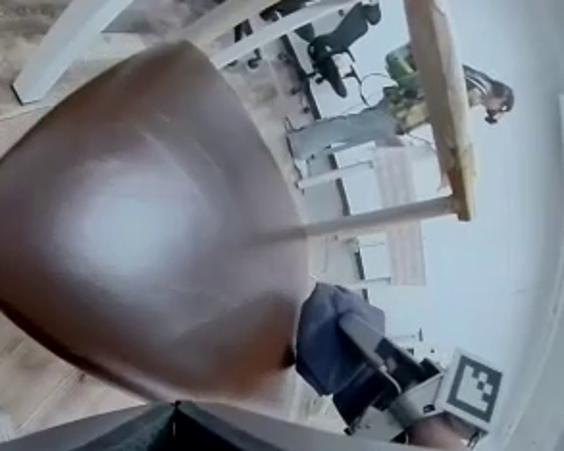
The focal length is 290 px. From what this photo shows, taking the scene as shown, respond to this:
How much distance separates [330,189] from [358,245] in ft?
3.266

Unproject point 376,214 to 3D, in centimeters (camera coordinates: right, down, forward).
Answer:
(14.6, -1.7, 47.4)

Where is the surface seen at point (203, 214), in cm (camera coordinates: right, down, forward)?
(-6.0, -0.9, 22.2)

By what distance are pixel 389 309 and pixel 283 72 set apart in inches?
129.42

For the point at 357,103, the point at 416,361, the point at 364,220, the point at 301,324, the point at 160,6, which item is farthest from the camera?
the point at 357,103

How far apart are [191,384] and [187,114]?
21.7 cm

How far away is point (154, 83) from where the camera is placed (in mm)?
206

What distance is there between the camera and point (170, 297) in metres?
0.172

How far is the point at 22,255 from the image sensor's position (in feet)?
0.299

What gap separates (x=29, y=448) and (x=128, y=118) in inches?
7.34

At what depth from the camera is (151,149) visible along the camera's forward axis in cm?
18.2

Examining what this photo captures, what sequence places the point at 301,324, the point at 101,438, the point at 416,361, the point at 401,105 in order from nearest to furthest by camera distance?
1. the point at 101,438
2. the point at 416,361
3. the point at 301,324
4. the point at 401,105

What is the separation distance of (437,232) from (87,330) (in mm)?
4082

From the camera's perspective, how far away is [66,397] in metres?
0.382

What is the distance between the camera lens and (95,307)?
0.121 meters

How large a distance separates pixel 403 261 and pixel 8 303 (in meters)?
2.295

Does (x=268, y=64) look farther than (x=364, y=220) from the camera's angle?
Yes

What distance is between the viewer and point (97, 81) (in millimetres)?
160

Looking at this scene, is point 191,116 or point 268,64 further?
point 268,64

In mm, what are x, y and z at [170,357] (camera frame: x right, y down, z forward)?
(-67, 84, 163)

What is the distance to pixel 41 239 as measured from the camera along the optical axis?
3.98 inches

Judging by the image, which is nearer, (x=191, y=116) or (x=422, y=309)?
(x=191, y=116)

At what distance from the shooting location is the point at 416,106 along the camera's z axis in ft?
6.163
